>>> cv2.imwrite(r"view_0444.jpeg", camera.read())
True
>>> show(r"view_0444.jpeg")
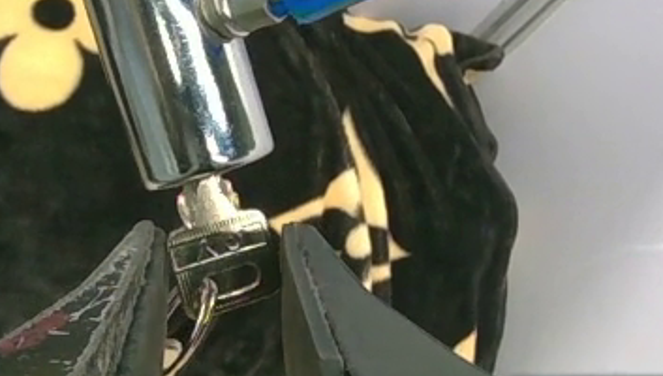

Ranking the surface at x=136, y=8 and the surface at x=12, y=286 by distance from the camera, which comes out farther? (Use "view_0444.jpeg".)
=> The surface at x=12, y=286
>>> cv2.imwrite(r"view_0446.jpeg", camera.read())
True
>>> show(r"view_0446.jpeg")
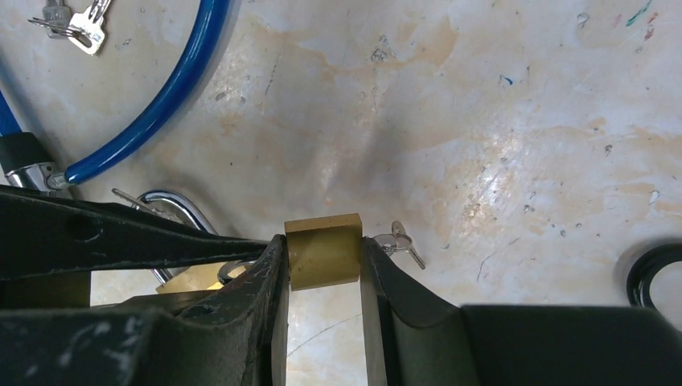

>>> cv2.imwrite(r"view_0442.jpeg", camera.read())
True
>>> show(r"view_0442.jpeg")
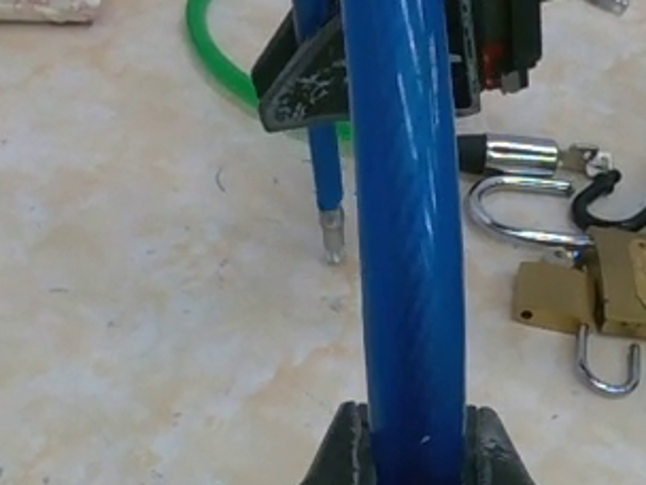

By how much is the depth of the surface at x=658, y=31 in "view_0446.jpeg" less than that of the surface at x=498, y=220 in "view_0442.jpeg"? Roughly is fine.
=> 330 millimetres
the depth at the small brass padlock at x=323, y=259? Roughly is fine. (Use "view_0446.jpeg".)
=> Roughly 143 millimetres
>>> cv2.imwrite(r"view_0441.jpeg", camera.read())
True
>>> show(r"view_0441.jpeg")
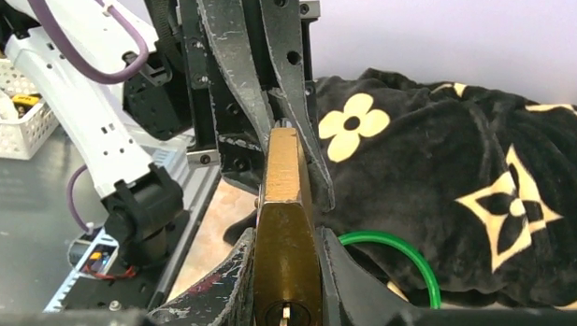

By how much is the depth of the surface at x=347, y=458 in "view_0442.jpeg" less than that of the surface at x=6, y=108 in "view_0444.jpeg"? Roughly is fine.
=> 267 millimetres
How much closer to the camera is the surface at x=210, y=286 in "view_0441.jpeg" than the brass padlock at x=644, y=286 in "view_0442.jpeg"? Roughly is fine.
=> 321 millimetres
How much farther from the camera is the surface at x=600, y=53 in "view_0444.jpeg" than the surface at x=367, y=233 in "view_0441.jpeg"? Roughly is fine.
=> 249 millimetres
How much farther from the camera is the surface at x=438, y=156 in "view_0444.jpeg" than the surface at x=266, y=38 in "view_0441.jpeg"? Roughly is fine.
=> 406 millimetres
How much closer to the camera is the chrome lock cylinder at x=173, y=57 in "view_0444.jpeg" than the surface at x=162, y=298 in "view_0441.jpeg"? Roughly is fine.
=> 406 millimetres
